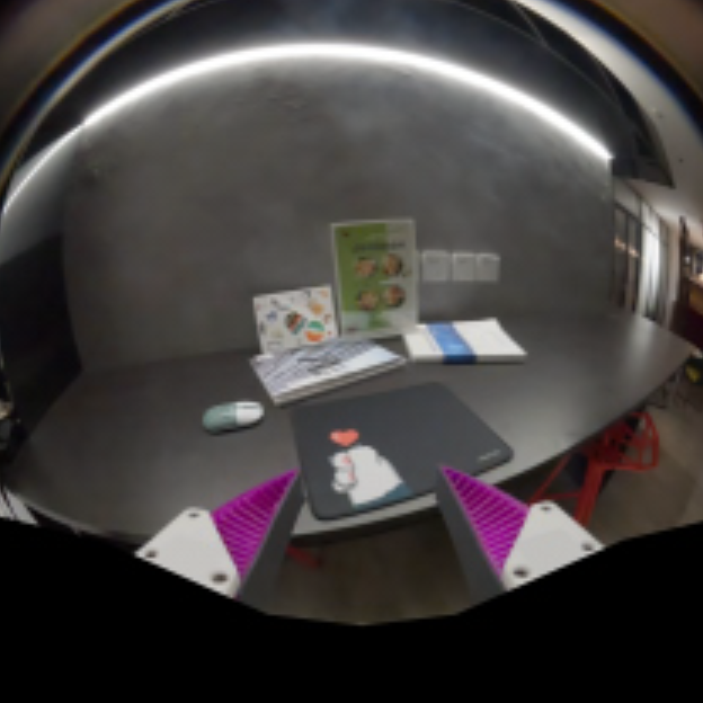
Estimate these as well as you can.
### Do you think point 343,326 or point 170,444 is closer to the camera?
point 170,444

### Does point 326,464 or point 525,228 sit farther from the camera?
point 525,228

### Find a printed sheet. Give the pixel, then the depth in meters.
299,322, 0.77 m

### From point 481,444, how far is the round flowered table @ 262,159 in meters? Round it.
round flowered table not visible

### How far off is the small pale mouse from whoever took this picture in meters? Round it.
0.46

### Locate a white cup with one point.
not in frame

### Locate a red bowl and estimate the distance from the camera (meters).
not in this picture

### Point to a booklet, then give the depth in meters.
332,366, 0.64 m

